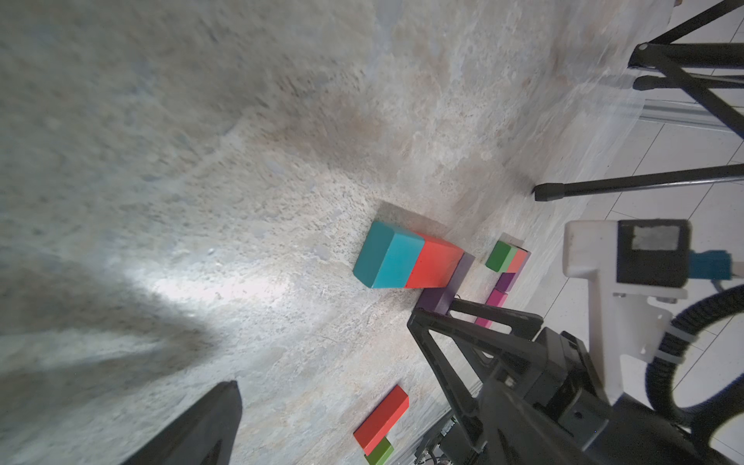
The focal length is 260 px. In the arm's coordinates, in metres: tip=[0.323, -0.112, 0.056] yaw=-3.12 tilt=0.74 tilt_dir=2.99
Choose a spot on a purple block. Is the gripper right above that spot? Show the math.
Purple block: pixel (435, 299)
Where the gripper would land: (299, 318)
Error right in the picture ≈ 0.099 m
Error up in the picture ≈ -0.045 m (measured in the arm's xy plane; from this camera angle, the point appears above the landing spot)
Picture right, in the arm's axes = (cos(yaw), sin(yaw)) = (cos(-3.12), sin(-3.12)) = (-1.000, -0.022)
Picture up, in the arm's axes = (-sin(yaw), cos(yaw)) = (0.022, -1.000)
Move = error right × picture right + error up × picture up = 0.099 × (-1.000, -0.022) + (-0.045) × (0.022, -1.000) = (-0.100, 0.043) m
New position = tip + move = (0.323, -0.112) + (-0.100, 0.043) = (0.223, -0.069) m
Length of the move = √((-0.100)² + 0.043²) = 0.109 m
Lined up (within 0.02 m)? 0.109 ≥ 0.02, so no
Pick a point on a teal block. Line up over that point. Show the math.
Teal block: pixel (391, 249)
Where the gripper would land: (299, 318)
Error right in the picture ≈ 0.044 m
Error up in the picture ≈ 0.024 m
Picture right, in the arm's axes = (cos(yaw), sin(yaw)) = (cos(-3.12), sin(-3.12)) = (-1.000, -0.022)
Picture up, in the arm's axes = (-sin(yaw), cos(yaw)) = (0.022, -1.000)
Move = error right × picture right + error up × picture up = 0.044 × (-1.000, -0.022) + 0.024 × (0.022, -1.000) = (-0.043, -0.025) m
New position = tip + move = (0.323, -0.112) + (-0.043, -0.025) = (0.280, -0.137) m
Length of the move = √((-0.043)² + (-0.025)²) = 0.050 m
Lined up to begin with (within 0.02 m)? 0.050 ≥ 0.02, so no
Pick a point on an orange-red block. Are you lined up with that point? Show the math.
Orange-red block: pixel (381, 420)
Where the gripper would land: (299, 318)
Error right in the picture ≈ 0.055 m
Error up in the picture ≈ -0.163 m
Picture right, in the arm's axes = (cos(yaw), sin(yaw)) = (cos(-3.12), sin(-3.12)) = (-1.000, -0.022)
Picture up, in the arm's axes = (-sin(yaw), cos(yaw)) = (0.022, -1.000)
Move = error right × picture right + error up × picture up = 0.055 × (-1.000, -0.022) + (-0.163) × (0.022, -1.000) = (-0.059, 0.162) m
New position = tip + move = (0.323, -0.112) + (-0.059, 0.162) = (0.264, 0.050) m
Length of the move = √((-0.059)² + 0.162²) = 0.172 m
Lined up (within 0.02 m)? 0.172 ≥ 0.02, so no
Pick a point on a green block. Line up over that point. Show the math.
Green block: pixel (502, 255)
Where the gripper would land: (299, 318)
Error right in the picture ≈ 0.224 m
Error up in the picture ≈ -0.067 m (measured in the arm's xy plane; from this camera angle, the point appears above the landing spot)
Picture right, in the arm's axes = (cos(yaw), sin(yaw)) = (cos(-3.12), sin(-3.12)) = (-1.000, -0.022)
Picture up, in the arm's axes = (-sin(yaw), cos(yaw)) = (0.022, -1.000)
Move = error right × picture right + error up × picture up = 0.224 × (-1.000, -0.022) + (-0.067) × (0.022, -1.000) = (-0.225, 0.062) m
New position = tip + move = (0.323, -0.112) + (-0.225, 0.062) = (0.098, -0.050) m
Length of the move = √((-0.225)² + 0.062²) = 0.233 m
Lined up to begin with (within 0.02 m)? 0.233 ≥ 0.02, so no
